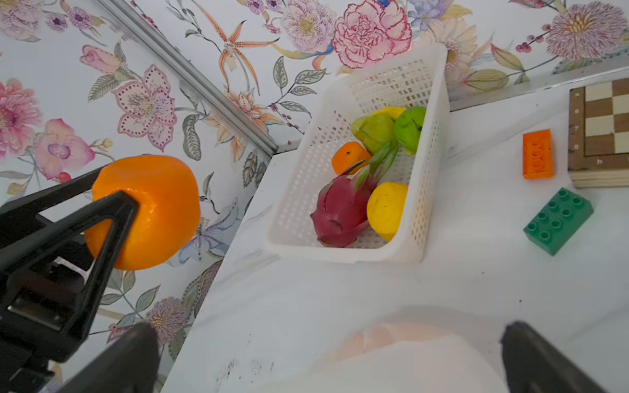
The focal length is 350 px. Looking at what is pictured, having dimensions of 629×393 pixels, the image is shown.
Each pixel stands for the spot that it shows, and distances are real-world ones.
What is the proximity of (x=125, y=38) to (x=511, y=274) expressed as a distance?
2.704ft

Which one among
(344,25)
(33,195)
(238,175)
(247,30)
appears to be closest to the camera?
(33,195)

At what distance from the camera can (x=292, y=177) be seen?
610 millimetres

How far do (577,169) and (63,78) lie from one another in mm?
843

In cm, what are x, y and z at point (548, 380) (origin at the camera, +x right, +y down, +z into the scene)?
(5.1, 3.7, 8.1)

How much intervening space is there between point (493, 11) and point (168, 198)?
0.500m

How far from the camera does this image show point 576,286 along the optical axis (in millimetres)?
354

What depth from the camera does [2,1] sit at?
0.603 meters

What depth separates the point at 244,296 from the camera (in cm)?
70.0

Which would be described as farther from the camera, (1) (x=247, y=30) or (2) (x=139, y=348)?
(1) (x=247, y=30)

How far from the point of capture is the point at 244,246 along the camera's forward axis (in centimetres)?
79.3

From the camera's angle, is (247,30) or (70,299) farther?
(247,30)

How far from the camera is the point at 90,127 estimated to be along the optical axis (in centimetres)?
70.1

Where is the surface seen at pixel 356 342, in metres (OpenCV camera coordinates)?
(0.047, 0.148, 0.416)

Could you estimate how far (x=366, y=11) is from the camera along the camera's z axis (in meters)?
0.548

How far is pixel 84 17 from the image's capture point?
0.691 meters

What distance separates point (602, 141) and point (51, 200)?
1.658 ft

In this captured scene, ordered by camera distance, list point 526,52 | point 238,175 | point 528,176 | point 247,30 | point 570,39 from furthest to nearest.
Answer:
point 238,175, point 247,30, point 526,52, point 570,39, point 528,176

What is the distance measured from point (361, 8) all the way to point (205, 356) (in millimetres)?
636

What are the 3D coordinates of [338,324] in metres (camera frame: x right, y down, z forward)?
(0.035, 0.162, 0.524)

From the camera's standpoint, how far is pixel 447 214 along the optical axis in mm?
492

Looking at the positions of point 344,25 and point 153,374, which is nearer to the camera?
point 153,374

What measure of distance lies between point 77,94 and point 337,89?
51.0cm
